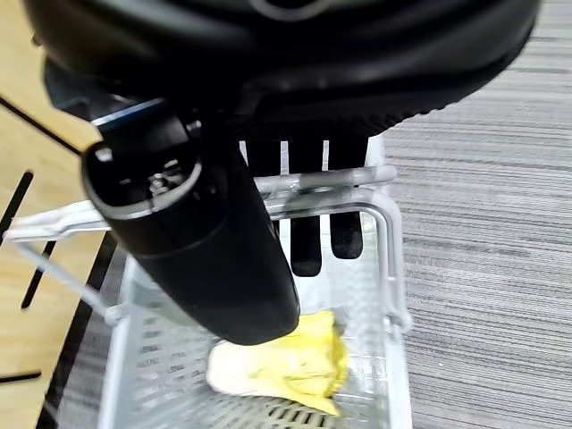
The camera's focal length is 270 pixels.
quick q: point (x=566, y=102) farther from cam than point (x=6, y=100)? (Y/N) Y
How far back from the lens is point (x=466, y=387)? Maybe 19.0 in.
Tell which is farther away: point (x=429, y=62) or point (x=545, y=301). Point (x=545, y=301) lies farther out.
Is point (x=498, y=176) more than 12 in from where the picture was taken? (Y/N) Y
